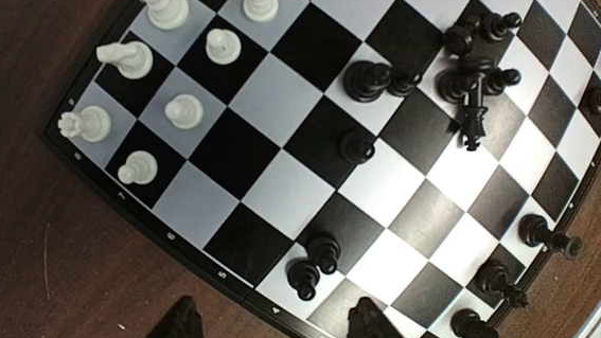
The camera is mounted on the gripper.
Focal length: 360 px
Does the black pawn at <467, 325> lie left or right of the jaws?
Right
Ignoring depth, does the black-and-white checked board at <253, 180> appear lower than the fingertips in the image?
No
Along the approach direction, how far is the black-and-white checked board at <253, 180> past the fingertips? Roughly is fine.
8 cm
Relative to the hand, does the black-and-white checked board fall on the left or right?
Left
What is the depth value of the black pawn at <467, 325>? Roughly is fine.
15 cm
